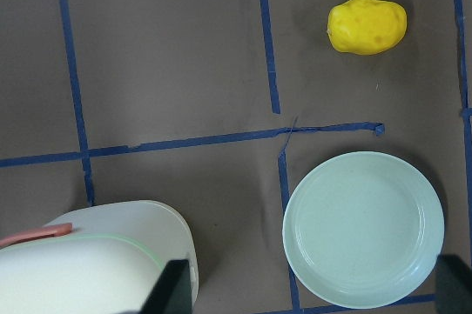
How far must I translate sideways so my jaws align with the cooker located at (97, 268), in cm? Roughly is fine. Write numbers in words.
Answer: left by seventeen centimetres
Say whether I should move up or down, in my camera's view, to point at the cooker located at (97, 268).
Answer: down
